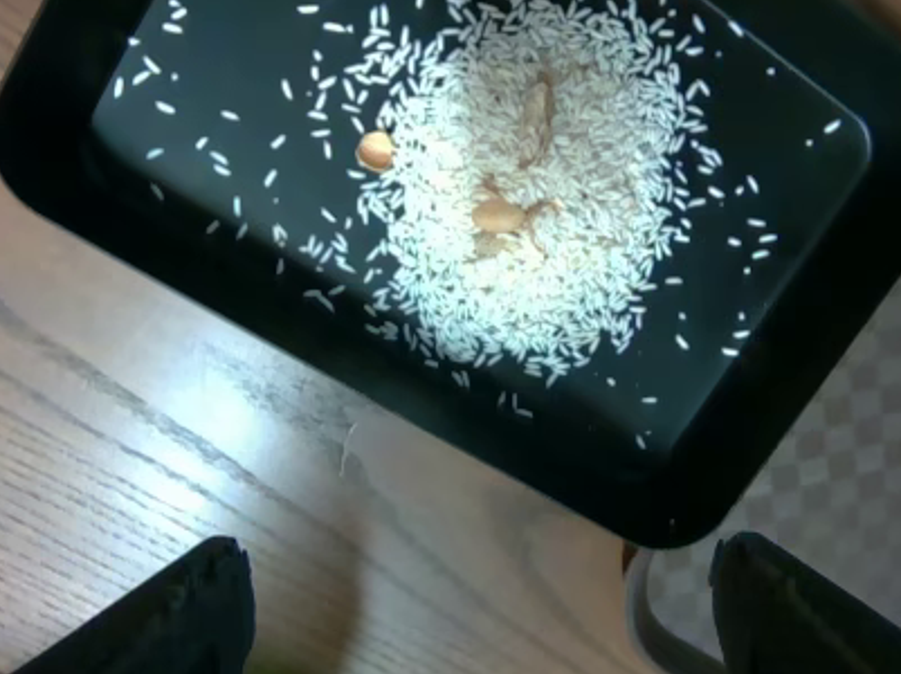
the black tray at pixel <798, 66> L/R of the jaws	right
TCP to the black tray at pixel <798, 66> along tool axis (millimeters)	210
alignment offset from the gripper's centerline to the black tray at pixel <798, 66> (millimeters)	right: 119, up: 37
